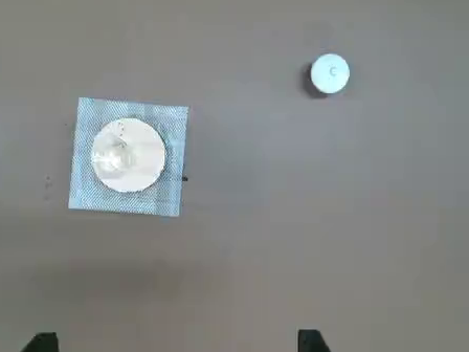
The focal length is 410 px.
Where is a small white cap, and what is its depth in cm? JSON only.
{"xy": [330, 71], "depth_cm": 55.1}
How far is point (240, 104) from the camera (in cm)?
58.6
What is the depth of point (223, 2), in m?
0.58
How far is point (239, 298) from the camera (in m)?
0.60
